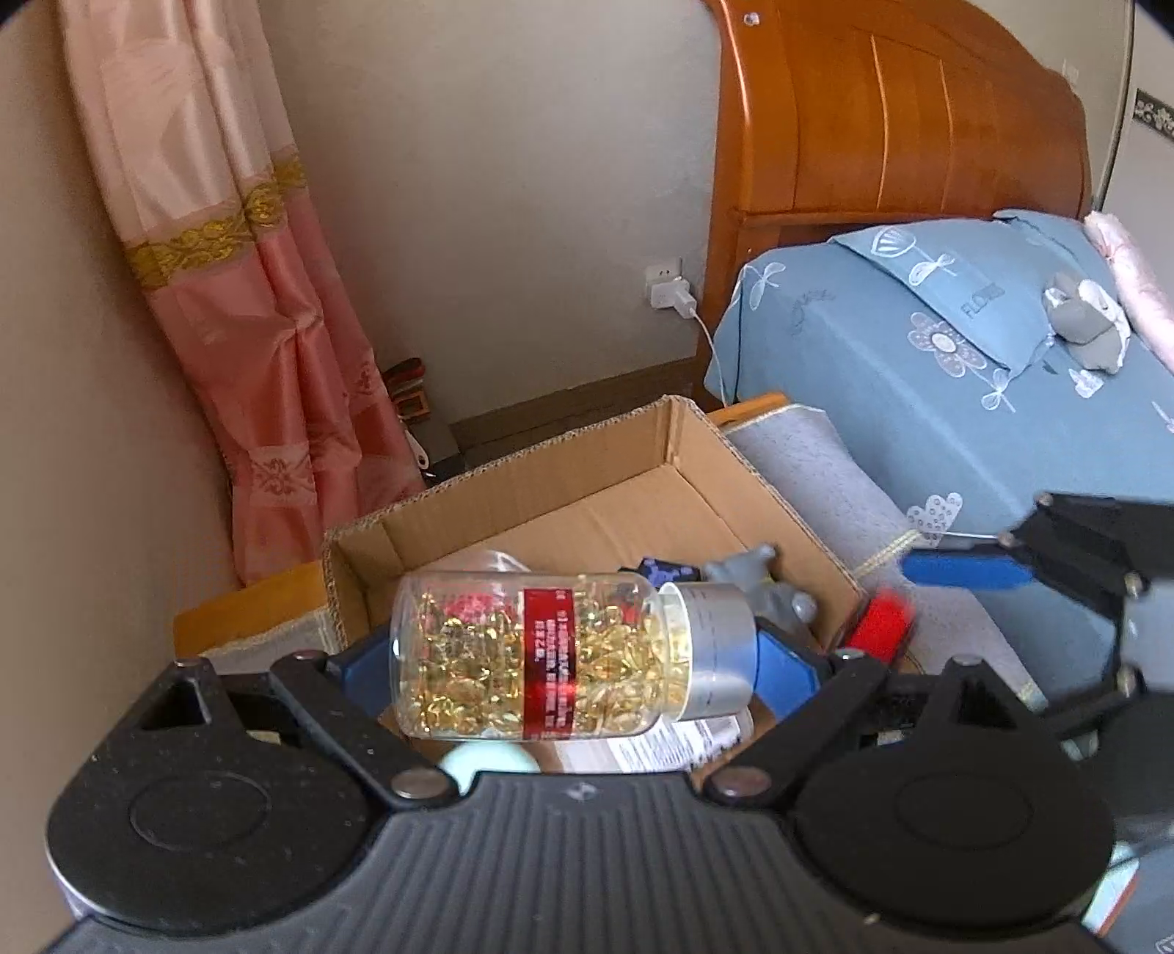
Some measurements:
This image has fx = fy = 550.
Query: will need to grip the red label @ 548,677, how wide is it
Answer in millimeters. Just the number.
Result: 11
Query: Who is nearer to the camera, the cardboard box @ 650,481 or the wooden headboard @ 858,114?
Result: cardboard box
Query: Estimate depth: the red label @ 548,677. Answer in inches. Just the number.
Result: 4.6
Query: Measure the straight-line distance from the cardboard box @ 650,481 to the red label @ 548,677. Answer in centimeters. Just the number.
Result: 28.9
